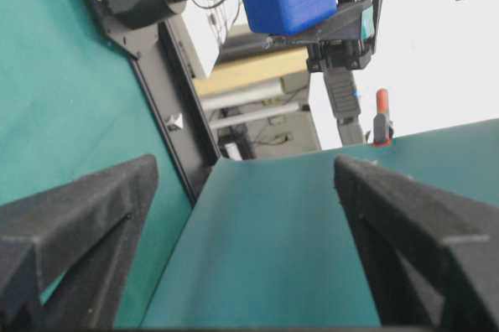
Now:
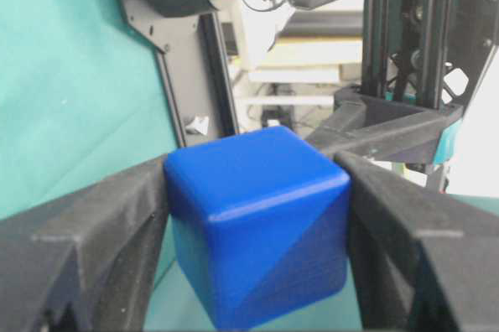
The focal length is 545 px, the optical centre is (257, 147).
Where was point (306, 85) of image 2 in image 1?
[252, 105]
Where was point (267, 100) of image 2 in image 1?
[220, 122]
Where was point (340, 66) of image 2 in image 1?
[281, 79]
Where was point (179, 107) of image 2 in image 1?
[158, 107]
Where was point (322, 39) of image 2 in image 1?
[258, 58]
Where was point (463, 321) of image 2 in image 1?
on the gripper
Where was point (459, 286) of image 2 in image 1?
on the gripper
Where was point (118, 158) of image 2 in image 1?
[119, 150]
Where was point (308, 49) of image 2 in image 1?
[247, 69]
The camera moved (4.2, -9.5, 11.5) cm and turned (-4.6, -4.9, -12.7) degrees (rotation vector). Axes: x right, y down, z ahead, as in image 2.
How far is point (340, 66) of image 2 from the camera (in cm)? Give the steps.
In image 1: (281, 79)
Lens distortion: small
With the camera's turn undone = (281, 79) rotated by (4.6, 4.9, 12.7) degrees = (348, 46)
Disparity in y = 46 − 66 = -20 px
Pixels from centre = 46 − 147 = -101 px
Depth = (focal length × move down − pixels from centre × move ahead) ÷ disparity = (545 × (-9.5) − (-101) × 11.5) ÷ (-20) = (-5177.5 − (-1161.5)) ÷ (-20) = -4016 ÷ (-20) = 200.8 cm
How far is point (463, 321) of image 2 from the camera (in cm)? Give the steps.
In image 1: it moves with the camera, so can't triangulate
Depth ≈ 7.7 cm
